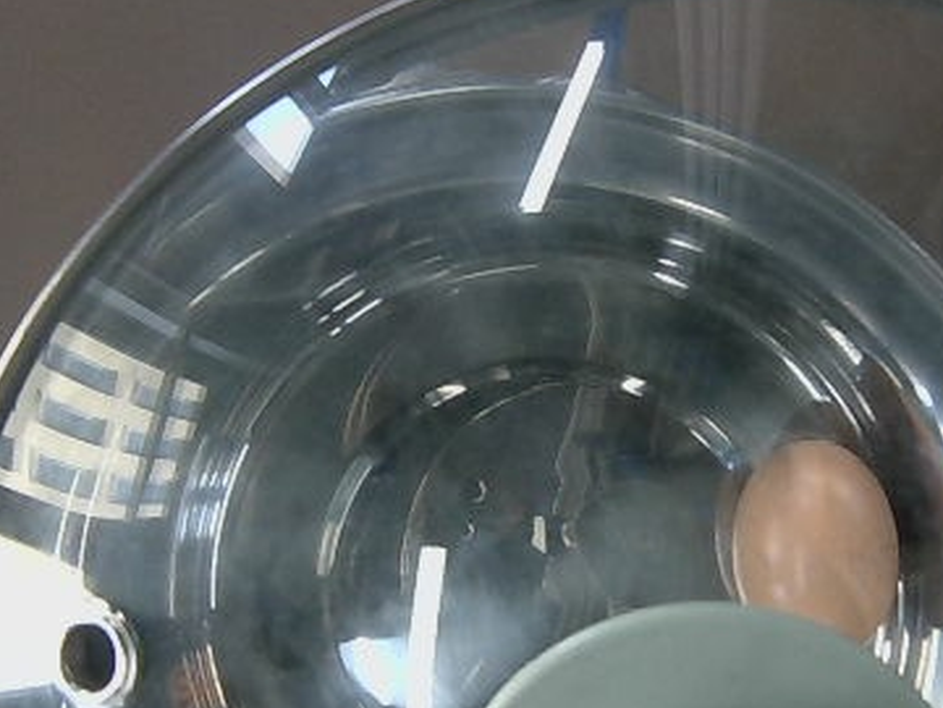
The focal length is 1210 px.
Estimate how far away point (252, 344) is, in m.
0.208
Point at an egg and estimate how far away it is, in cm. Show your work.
Position in the image: (818, 549)
Edge pixels: (736, 506), (900, 559)
Span in pixels = √((900 - 736)² + (559 - 506)²) = 172 px
Physical span ≈ 3.9 cm
Distance = focal length × physical span / span in pixels = 1210 × 3.9 / 172 = 27.4 cm
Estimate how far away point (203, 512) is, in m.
0.215
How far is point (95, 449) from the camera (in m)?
0.199
